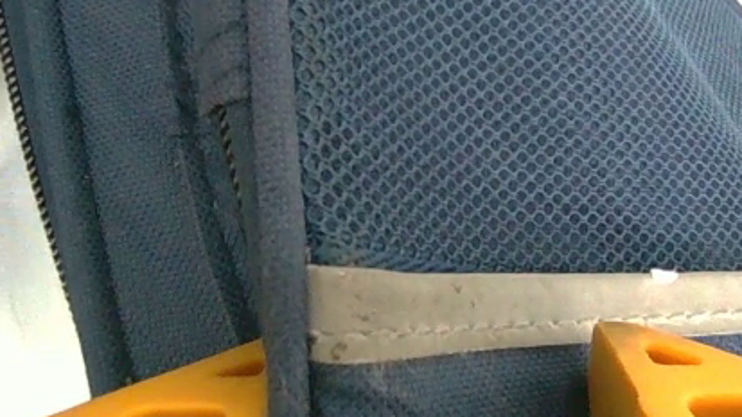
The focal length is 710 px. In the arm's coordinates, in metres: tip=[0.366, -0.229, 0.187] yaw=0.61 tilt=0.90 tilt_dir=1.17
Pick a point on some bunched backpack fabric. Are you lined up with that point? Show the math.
Bunched backpack fabric: at (491, 35)
Spot straight below the gripper: (463, 367)
Offset right in the picture ≈ 0.003 m
Offset up in the picture ≈ 0.044 m
Picture right, in the arm's axes = (cos(yaw), sin(yaw)) = (cos(0.61), sin(0.61)) = (0.820, 0.573)
Picture up, in the arm's axes = (-sin(yaw), cos(yaw)) = (-0.573, 0.820)
Move = offset right · picture right + offset up · picture up = 0.003 · (0.820, 0.573) + 0.044 · (-0.573, 0.820) = (-0.023, 0.038) m
Target = tip + move = (0.366, -0.229) + (-0.023, 0.038) = (0.343, -0.191) m
Length of the move = √((-0.023)² + 0.038²) = 0.044 m
Lined up (within 0.02 m)? 0.044 ≥ 0.02, so no
